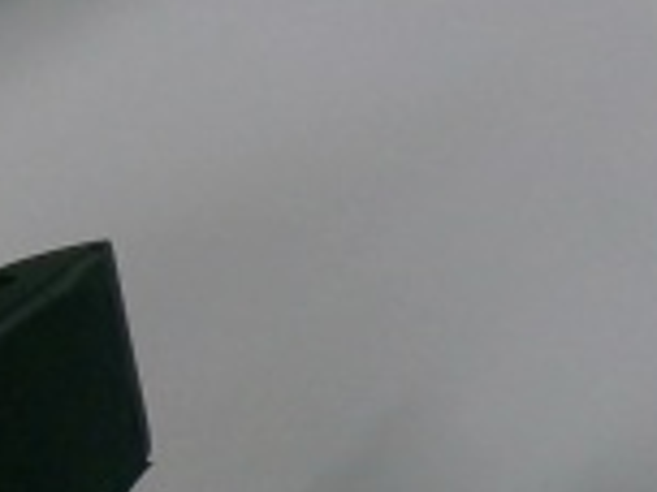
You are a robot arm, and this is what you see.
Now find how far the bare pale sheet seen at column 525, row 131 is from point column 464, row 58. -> approximately 0.020 meters
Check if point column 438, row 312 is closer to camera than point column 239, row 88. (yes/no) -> yes
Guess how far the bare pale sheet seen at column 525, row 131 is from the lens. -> approximately 0.163 meters
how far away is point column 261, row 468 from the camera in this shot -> approximately 0.133 meters
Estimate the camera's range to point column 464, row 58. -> approximately 0.174 meters
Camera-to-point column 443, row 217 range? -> approximately 0.154 meters
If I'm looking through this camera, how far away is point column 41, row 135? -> approximately 0.172 meters
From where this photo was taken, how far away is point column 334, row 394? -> approximately 0.138 meters
